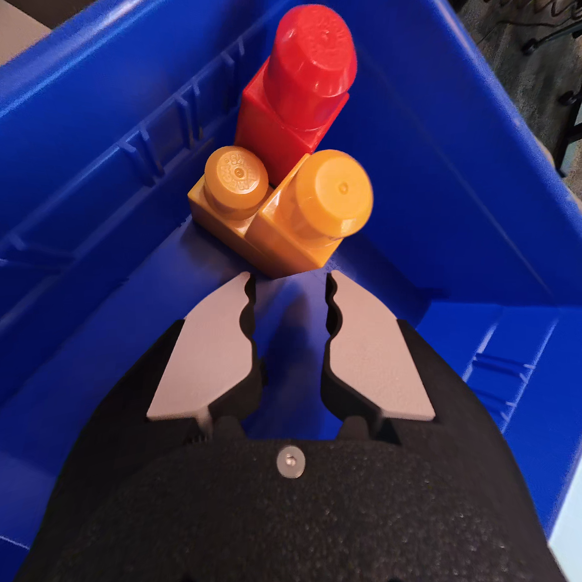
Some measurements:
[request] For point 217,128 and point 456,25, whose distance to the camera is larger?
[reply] Point 217,128.
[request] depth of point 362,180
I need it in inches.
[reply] About 2.9 inches.
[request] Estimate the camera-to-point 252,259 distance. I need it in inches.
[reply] About 5.7 inches.
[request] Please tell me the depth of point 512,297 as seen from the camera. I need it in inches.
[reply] About 5.9 inches.
